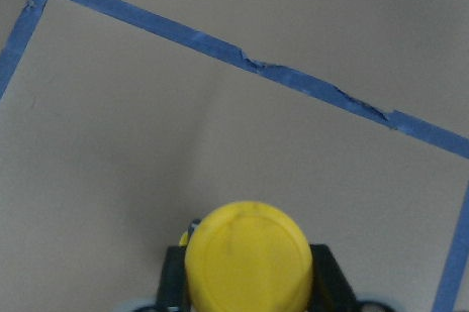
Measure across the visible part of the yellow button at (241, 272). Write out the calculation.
True span ≈ 3.8 cm
Edges: (186, 272), (311, 272)
Apparent span = 311 − 186 = 125 px
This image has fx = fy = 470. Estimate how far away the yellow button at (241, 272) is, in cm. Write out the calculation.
Depth = focal length × true span / apparent span = 470 × 3.8 / 125 = 14.3 cm
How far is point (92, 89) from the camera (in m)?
0.230
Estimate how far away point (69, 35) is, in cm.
23.4
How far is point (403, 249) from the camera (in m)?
0.226
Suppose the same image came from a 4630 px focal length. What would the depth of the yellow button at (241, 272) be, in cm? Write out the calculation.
Depth = focal length × true span / apparent span = 4630 × 3.8 / 125 = 140.8 cm
